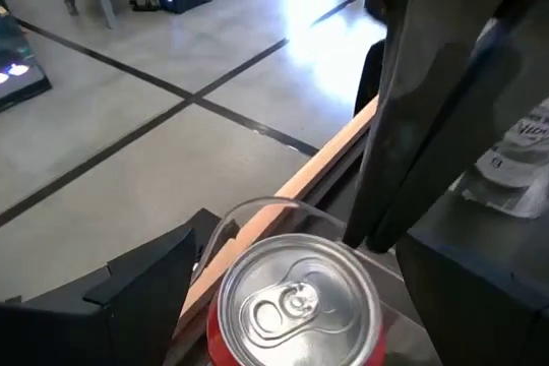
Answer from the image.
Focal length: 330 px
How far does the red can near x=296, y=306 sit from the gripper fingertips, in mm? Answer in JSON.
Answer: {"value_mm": 21}
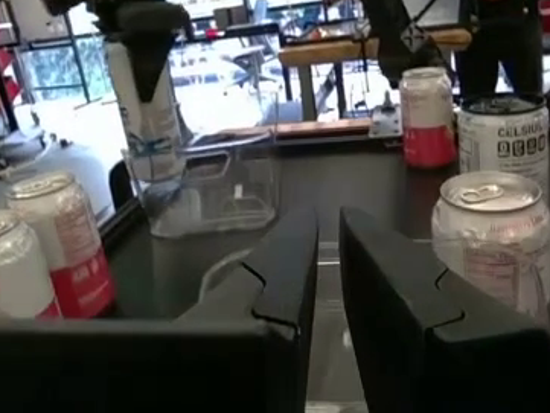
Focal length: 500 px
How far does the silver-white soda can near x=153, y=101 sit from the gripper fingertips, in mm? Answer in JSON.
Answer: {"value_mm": 430}
